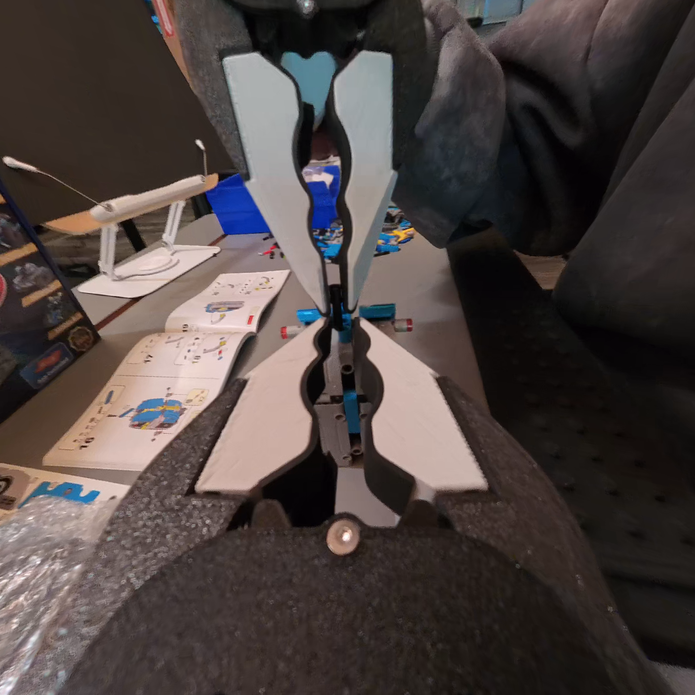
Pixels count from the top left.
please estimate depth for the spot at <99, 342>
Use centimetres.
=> approximately 38.8 cm
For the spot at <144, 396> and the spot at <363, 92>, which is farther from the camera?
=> the spot at <144, 396>
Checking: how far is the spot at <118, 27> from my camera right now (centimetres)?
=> approximately 46.5 cm
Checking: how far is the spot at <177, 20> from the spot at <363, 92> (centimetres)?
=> approximately 6.8 cm
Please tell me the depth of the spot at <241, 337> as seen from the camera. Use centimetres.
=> approximately 33.9 cm
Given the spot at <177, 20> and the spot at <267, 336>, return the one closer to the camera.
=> the spot at <177, 20>
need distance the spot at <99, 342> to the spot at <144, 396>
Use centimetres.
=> approximately 16.7 cm
